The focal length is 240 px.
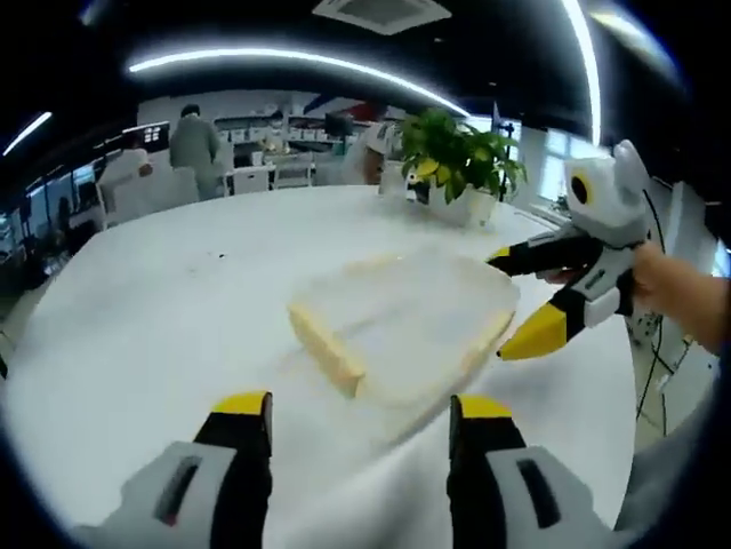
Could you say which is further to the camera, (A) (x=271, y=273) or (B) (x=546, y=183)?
(B) (x=546, y=183)

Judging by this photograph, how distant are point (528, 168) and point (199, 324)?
20.060ft

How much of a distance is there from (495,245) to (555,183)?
540.3 centimetres

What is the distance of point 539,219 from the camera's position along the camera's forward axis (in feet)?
4.020

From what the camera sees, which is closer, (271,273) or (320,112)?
(271,273)

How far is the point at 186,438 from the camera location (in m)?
0.104

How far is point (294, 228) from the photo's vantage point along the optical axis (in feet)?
1.561

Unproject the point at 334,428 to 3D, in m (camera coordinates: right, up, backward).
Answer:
(-0.018, -0.096, -0.139)

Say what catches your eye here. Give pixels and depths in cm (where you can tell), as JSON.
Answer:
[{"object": "round white table", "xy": [149, 310]}, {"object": "leafy potted plant", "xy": [457, 161], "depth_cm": 50.5}, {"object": "clear plastic food container", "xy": [400, 326]}, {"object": "pale yellow latch", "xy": [327, 345]}]

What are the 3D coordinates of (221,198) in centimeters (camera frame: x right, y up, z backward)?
(-53.6, 32.5, -76.4)

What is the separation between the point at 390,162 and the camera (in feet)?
2.592

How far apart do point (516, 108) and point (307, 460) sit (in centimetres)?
590.4

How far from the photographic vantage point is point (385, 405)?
6.16 inches

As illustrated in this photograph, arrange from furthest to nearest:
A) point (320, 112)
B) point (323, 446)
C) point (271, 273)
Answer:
point (320, 112), point (271, 273), point (323, 446)

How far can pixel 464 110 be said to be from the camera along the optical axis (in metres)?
4.300

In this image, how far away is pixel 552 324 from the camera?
110 mm

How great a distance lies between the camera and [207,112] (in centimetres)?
317.8

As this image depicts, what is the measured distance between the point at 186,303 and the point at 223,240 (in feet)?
0.684
